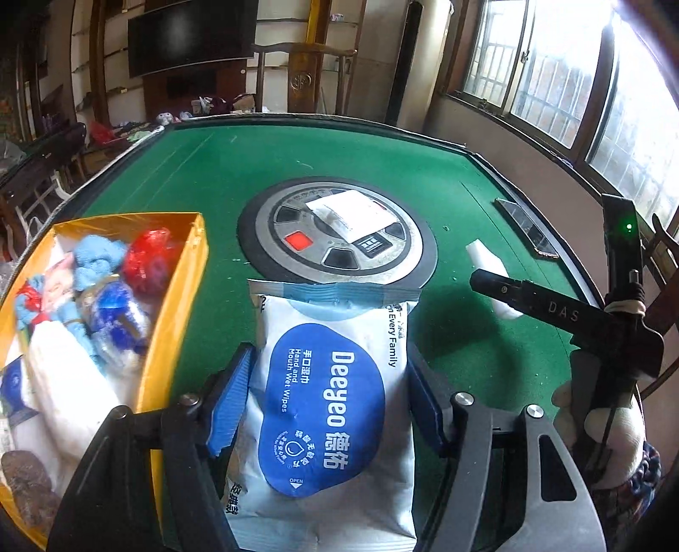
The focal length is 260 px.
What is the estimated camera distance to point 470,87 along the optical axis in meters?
1.443

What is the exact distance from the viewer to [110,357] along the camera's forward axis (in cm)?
13.1

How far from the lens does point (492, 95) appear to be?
49.63 inches

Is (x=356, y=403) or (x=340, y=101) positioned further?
(x=340, y=101)

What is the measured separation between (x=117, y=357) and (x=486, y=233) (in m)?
0.446

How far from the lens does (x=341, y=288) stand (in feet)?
0.366

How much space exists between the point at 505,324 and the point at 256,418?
0.833 ft

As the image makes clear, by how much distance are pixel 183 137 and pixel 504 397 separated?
2.289 ft

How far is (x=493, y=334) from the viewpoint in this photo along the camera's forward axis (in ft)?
0.702

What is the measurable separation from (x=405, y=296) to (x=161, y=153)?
528mm

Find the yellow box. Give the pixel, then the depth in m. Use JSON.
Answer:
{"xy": [178, 297], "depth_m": 0.166}

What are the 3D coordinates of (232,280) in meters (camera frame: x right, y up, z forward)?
(-0.082, 0.000, 0.222)

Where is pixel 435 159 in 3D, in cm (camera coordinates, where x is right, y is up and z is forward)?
(24.4, 27.1, 50.9)

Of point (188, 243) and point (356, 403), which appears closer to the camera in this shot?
point (356, 403)

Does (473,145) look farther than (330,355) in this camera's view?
Yes

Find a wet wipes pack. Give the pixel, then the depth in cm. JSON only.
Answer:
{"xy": [329, 408], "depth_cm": 8.5}

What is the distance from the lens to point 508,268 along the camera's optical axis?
286 millimetres

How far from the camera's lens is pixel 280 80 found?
5.838 ft

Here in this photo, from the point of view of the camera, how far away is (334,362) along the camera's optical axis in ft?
0.310
